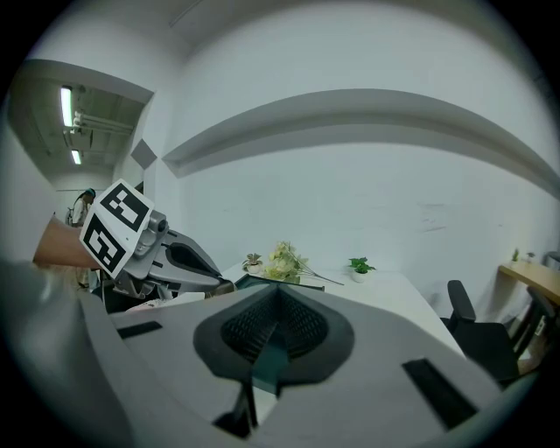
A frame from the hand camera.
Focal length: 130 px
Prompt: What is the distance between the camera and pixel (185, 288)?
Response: 13.9 cm

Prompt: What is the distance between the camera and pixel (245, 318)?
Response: 6.7 cm

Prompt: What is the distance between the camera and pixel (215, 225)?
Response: 77.8 cm

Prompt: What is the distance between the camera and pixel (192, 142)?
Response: 64.7 cm

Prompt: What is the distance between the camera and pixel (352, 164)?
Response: 48.3 cm

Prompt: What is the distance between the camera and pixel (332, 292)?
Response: 40.2 cm

